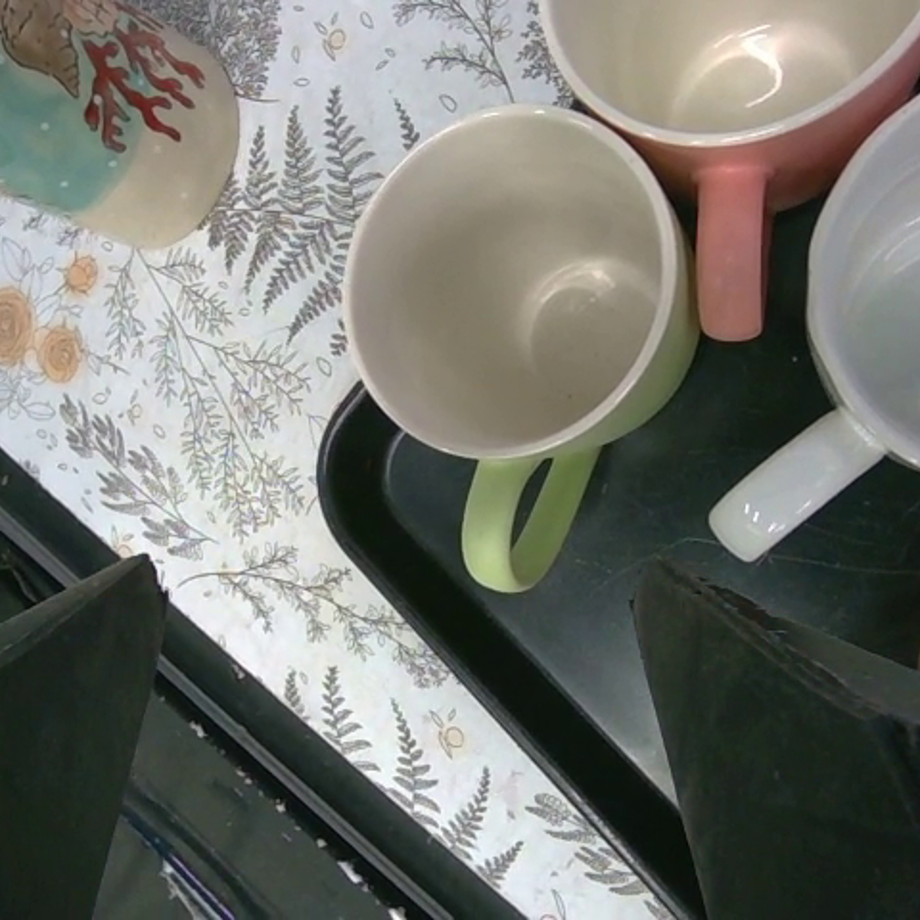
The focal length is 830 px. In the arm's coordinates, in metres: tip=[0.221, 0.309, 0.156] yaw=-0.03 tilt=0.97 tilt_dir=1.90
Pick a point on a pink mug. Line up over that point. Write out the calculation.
Pink mug: pixel (746, 87)
Going straight down, the gripper lands at: (546, 536)
Error right in the picture ≈ 0.048 m
Error up in the picture ≈ 0.136 m
Picture right, in the arm's axes = (cos(yaw), sin(yaw)) = (cos(-0.03), sin(-0.03)) = (1.000, -0.030)
Picture up, in the arm's axes = (-sin(yaw), cos(yaw)) = (0.030, 1.000)
Move = error right × picture right + error up × picture up = 0.048 × (1.000, -0.030) + 0.136 × (0.030, 1.000) = (0.052, 0.135) m
New position = tip + move = (0.221, 0.309) + (0.052, 0.135) = (0.273, 0.444) m
Distance to move = √(0.052² + 0.135²) = 0.145 m
Lined up before moving (within 0.02 m)? 0.145 ≥ 0.02, so no
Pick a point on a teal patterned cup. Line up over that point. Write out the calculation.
Teal patterned cup: pixel (50, 96)
Going straight down, the gripper lands at: (546, 536)
Error right in the picture ≈ -0.156 m
Error up in the picture ≈ 0.142 m
Picture right, in the arm's axes = (cos(yaw), sin(yaw)) = (cos(-0.03), sin(-0.03)) = (1.000, -0.030)
Picture up, in the arm's axes = (-sin(yaw), cos(yaw)) = (0.030, 1.000)
Move = error right × picture right + error up × picture up = -0.156 × (1.000, -0.030) + 0.142 × (0.030, 1.000) = (-0.152, 0.147) m
New position = tip + move = (0.221, 0.309) + (-0.152, 0.147) = (0.069, 0.456) m
Distance to move = √((-0.152)² + 0.147²) = 0.211 m
Lined up before moving (within 0.02 m)? 0.211 ≥ 0.02, so no
